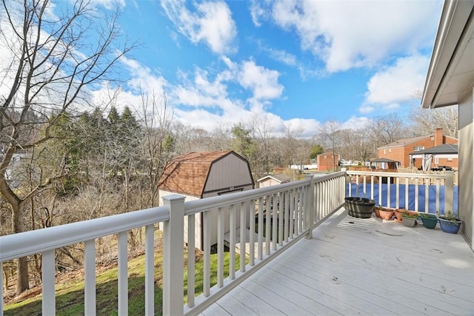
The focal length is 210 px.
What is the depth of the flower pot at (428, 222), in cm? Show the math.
Opposite edges: (420, 218), (437, 218)
True span ≈ 28.5 cm
Span in pixels = 437 - 420 = 17 px
Depth = focal length * true span / span in pixels = 210 * 28.5 / 17 = 352.1 cm
